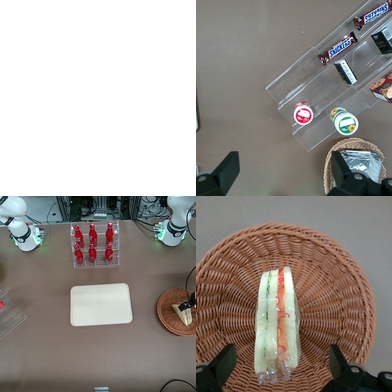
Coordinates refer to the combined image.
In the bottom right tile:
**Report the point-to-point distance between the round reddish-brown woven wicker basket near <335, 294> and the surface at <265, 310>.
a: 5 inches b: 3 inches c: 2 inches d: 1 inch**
a: 5 inches

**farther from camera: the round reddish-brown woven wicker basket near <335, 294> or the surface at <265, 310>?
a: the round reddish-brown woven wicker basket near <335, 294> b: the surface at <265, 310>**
a: the round reddish-brown woven wicker basket near <335, 294>

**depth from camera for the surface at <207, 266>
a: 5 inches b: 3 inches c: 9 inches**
c: 9 inches

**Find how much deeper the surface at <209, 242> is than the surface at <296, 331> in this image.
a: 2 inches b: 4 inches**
b: 4 inches

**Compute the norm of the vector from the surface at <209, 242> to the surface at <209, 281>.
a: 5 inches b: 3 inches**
b: 3 inches

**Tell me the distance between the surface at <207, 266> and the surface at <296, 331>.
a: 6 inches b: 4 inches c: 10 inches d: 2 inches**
a: 6 inches

